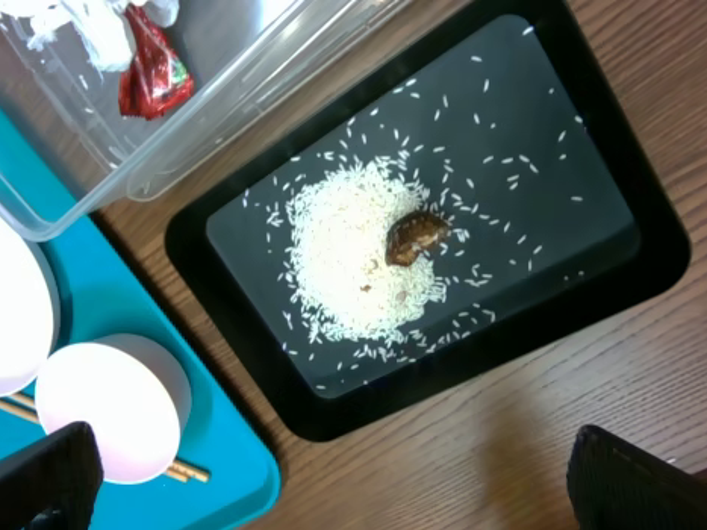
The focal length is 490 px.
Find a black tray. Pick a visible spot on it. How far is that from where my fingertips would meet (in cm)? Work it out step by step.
Where the fingertips would meet: at (330, 451), depth ≈ 9.5 cm
Black tray: at (589, 209), depth ≈ 29.8 cm
Forward = object depth − fingertip depth = 29.8 − 9.5 = 20.3 cm
Right of the fingertips ≈ 15.7 cm
Down from the fingertips ≈ -7.2 cm
Straight-line distance = √(forward² + right² + down²) = √(20.3² + 15.7² + (-7.2)²) = 26.7 cm
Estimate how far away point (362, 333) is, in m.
0.353
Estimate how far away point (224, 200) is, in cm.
34.4
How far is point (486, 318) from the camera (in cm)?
33.1
